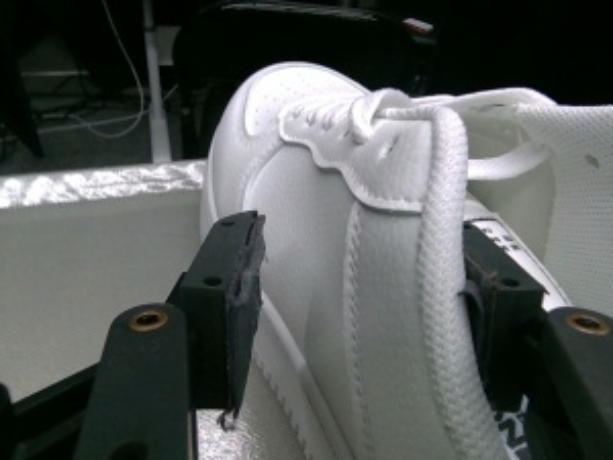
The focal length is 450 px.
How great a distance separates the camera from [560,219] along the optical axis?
0.12 m

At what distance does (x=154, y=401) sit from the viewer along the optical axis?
55mm

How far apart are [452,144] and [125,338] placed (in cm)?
7.2

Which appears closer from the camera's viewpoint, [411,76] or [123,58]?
[411,76]

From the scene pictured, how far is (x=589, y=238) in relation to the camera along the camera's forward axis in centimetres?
11.4

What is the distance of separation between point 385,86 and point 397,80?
0.03 meters

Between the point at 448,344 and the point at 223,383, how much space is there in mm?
39

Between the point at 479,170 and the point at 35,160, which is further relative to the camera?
the point at 35,160

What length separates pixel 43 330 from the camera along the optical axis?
15.9 cm

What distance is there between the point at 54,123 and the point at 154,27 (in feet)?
1.90

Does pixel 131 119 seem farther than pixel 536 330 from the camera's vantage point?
Yes

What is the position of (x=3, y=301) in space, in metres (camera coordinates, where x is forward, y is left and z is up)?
(0.166, 0.114, -0.027)

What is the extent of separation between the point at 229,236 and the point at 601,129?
0.296 ft

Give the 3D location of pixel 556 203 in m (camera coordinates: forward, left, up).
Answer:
(0.121, -0.068, 0.007)

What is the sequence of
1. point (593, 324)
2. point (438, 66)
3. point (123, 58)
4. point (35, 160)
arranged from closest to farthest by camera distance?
point (593, 324) < point (438, 66) < point (35, 160) < point (123, 58)

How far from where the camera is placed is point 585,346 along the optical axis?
0.213 feet

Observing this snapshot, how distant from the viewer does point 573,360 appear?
2.45 inches

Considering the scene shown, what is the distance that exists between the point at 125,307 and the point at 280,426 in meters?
0.07

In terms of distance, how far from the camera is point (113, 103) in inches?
75.71

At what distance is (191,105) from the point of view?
901 mm

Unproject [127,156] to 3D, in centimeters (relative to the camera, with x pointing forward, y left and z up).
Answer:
(164.8, 66.7, 27.5)

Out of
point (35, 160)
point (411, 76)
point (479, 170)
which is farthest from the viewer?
point (35, 160)

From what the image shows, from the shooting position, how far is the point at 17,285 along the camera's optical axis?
172 millimetres
